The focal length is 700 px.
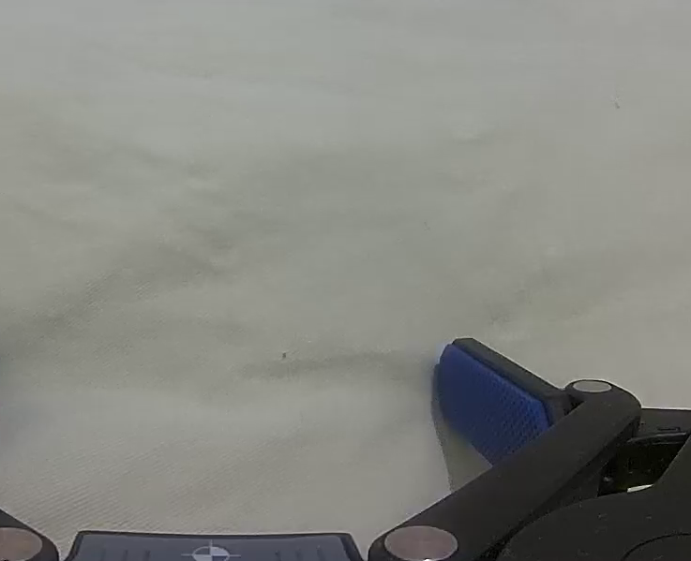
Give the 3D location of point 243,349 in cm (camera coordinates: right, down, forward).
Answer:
(-2.0, 1.4, 14.2)

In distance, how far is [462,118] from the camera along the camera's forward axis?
0.593 feet

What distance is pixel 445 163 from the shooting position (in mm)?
171

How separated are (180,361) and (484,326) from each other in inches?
2.56

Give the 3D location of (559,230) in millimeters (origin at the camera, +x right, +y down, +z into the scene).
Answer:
(53, -11, 168)

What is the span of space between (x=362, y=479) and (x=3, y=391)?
0.073 m

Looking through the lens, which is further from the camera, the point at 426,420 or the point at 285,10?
the point at 285,10

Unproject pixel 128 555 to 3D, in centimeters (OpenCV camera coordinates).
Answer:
(-2.0, 2.8, 6.4)

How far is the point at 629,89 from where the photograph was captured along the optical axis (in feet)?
0.670

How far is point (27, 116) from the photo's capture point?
0.523ft

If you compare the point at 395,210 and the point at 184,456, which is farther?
the point at 395,210

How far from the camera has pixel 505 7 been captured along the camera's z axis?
0.707 ft

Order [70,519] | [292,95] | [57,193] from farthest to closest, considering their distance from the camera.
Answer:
[292,95] → [57,193] → [70,519]

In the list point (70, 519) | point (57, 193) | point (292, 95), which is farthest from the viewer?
point (292, 95)

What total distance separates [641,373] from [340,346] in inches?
2.86

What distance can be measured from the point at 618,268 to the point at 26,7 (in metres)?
0.184

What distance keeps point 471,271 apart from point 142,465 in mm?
82

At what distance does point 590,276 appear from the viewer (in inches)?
6.47

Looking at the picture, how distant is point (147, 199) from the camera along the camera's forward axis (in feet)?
0.500

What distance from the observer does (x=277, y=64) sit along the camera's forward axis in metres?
0.179

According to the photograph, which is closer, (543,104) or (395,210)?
(395,210)

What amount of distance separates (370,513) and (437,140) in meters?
0.092

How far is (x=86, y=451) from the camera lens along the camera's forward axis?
0.415 feet
